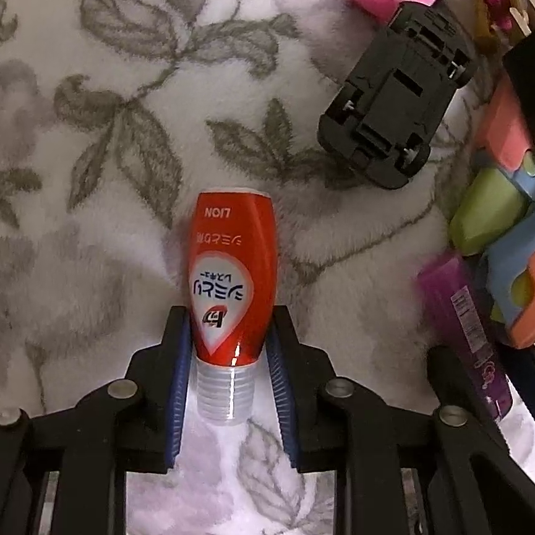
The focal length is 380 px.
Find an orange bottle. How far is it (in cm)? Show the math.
Position in the image: (233, 226)
Opposite edges: (190, 306), (273, 306)
Apparent size = 273 - 190 = 83 px
Physical size: about 2.4 cm
Distance = focal length * physical size / apparent size = 380 * 2.4 / 83 = 11.0 cm
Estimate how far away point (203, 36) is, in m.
0.132
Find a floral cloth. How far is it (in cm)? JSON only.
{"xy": [68, 17], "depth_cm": 13.2}
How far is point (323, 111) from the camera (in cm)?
13.0
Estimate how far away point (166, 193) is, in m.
0.127
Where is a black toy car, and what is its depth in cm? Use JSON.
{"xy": [381, 123], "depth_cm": 10.4}
